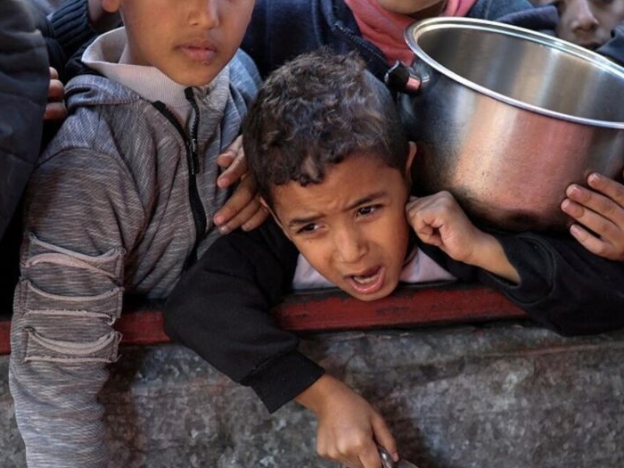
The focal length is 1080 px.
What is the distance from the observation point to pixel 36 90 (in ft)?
6.46

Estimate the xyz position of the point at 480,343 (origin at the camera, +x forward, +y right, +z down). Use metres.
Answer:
(2.44, 0.38, 0.25)

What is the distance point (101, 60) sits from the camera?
242 centimetres

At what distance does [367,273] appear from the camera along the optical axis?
231 cm

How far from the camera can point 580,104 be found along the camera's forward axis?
2576 millimetres

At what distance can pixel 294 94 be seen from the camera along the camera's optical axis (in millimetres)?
2248

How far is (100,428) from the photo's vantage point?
7.15 feet

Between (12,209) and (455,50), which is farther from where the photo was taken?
(455,50)

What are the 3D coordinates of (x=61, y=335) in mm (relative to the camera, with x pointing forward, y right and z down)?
(2105, -486, 197)

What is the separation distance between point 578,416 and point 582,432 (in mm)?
42

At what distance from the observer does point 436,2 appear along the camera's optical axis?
2.82 m

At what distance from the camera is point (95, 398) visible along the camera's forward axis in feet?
7.24

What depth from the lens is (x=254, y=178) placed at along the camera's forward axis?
89.6 inches

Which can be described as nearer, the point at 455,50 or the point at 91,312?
the point at 91,312

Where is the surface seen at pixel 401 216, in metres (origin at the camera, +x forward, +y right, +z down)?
(2.29, 0.19, -0.04)

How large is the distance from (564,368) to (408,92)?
0.73m

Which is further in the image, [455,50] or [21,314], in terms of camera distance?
[455,50]

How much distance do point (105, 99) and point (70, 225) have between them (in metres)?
0.29

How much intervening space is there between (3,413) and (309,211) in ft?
2.53

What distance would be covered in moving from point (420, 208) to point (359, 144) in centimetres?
19

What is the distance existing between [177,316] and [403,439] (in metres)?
0.61
